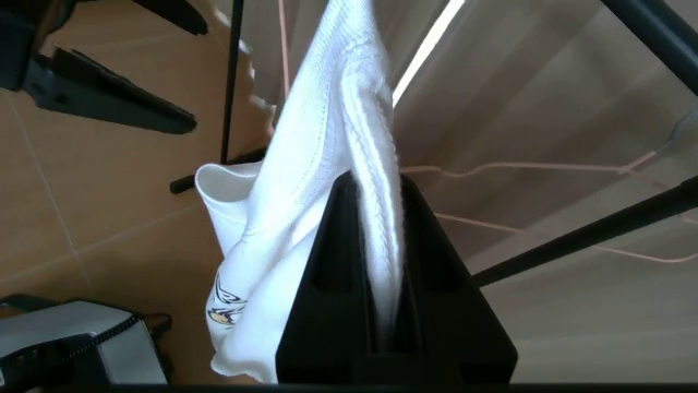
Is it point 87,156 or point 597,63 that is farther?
point 87,156

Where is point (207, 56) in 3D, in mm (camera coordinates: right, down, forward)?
(-586, -591, 1489)

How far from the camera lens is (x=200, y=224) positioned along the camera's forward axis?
1202 mm

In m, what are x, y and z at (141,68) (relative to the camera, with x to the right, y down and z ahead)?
(-0.797, -0.496, 1.362)

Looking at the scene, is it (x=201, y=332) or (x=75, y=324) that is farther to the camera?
(x=201, y=332)

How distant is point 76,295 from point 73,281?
0.043 metres

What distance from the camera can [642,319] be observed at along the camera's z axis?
61.6 centimetres

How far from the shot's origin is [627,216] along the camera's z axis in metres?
0.304

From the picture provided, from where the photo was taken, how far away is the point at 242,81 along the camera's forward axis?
4.842 feet

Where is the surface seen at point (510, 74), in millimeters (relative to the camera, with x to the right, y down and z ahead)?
(276, -202, 586)

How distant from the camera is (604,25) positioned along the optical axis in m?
0.452

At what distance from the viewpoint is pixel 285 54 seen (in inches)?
41.39

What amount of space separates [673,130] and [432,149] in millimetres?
432

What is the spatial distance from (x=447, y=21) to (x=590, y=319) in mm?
645

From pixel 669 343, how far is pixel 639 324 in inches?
1.78

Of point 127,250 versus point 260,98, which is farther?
point 260,98

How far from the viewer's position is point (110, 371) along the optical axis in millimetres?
787

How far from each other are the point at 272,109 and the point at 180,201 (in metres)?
0.500

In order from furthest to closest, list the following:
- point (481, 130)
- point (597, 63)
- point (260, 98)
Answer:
point (260, 98) → point (481, 130) → point (597, 63)

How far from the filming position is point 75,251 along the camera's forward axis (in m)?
1.050

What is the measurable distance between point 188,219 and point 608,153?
1.156 metres

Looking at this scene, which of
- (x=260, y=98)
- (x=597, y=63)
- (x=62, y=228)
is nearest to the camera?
(x=597, y=63)

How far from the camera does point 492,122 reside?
65.9 cm
